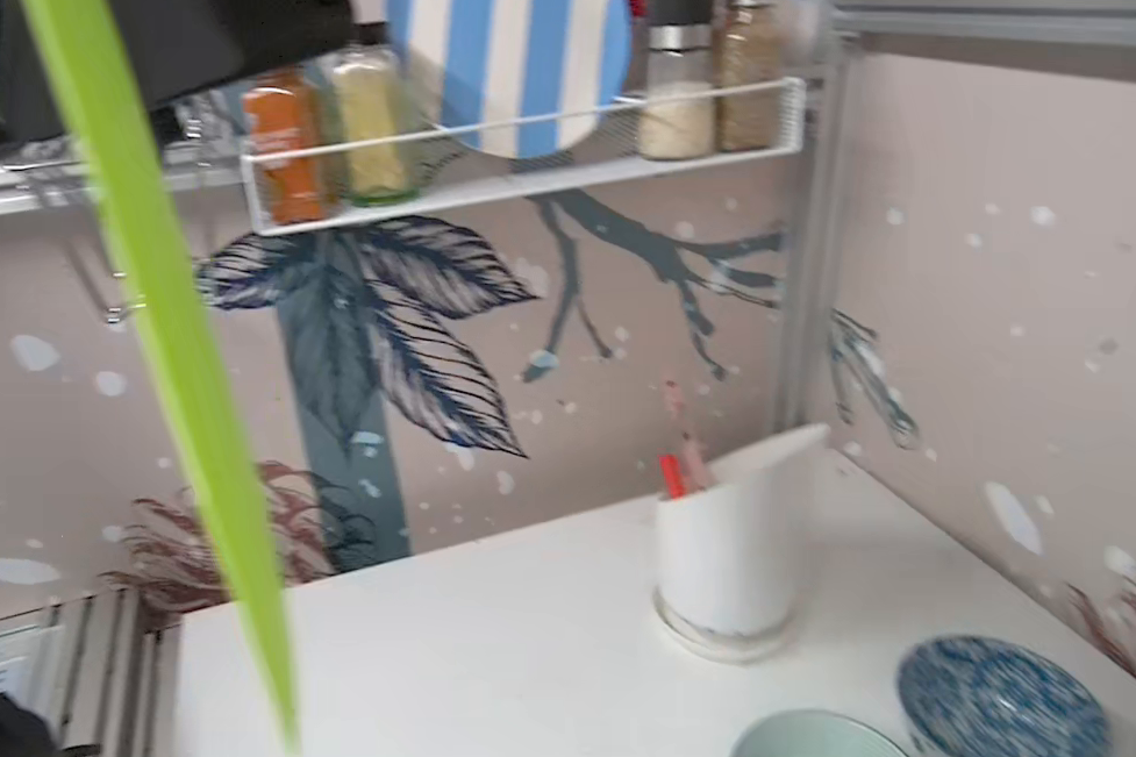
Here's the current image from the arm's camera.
What's the actual width across the white cup (centimetres)? Answer in a sentence.
Answer:
The white cup measures 11.1 centimeters across.
How long is it, the white cup (centimetres)? Answer in a sentence.
Answer:
Based on the photo, the length of the white cup is estimated at 16.3 centimeters.
Work out how far the white cup is from the camera's viewpoint. Measure in centimetres. Answer in a sentence.
Answer:
From the lens, the white cup is about 55.9 centimeters away.
